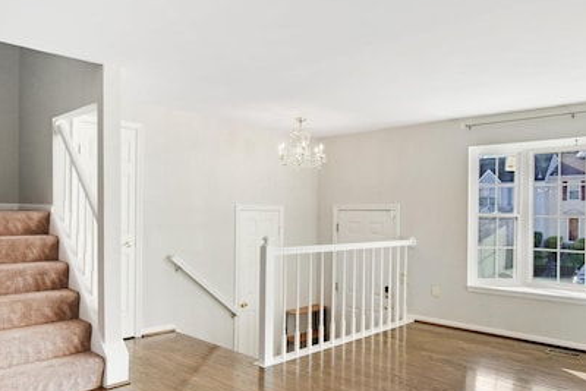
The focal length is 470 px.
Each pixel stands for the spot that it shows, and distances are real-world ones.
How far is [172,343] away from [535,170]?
12.9 ft

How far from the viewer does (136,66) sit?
11.8 ft

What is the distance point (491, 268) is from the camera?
473 centimetres

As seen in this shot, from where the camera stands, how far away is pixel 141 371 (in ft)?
12.2

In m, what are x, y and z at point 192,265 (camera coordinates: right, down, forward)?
(-1.04, 0.75, 5.11)

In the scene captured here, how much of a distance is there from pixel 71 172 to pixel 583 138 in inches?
180

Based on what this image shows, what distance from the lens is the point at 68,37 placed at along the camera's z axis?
302cm

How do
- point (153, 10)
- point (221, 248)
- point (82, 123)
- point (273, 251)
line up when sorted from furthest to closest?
point (221, 248) → point (82, 123) → point (273, 251) → point (153, 10)

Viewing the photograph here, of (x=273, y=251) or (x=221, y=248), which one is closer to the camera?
(x=273, y=251)

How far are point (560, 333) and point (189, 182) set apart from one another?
13.1 feet

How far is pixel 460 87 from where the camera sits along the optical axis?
3.68m

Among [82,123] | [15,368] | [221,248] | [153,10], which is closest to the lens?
[153,10]

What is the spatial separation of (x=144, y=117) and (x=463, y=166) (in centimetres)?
330

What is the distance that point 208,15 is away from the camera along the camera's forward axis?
8.55ft

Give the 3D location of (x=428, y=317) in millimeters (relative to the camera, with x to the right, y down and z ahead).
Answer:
(1524, 1364, 5062)

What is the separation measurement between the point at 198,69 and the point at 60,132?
151 cm

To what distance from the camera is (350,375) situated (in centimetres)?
349

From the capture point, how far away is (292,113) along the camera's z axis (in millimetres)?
4945

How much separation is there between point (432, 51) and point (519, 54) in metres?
0.56

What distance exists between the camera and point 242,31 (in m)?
2.81

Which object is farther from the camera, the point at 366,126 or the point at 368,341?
the point at 366,126

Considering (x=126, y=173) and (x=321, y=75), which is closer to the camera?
(x=321, y=75)

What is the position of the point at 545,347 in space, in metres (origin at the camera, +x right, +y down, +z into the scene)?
(2.33, 1.41, 4.03)
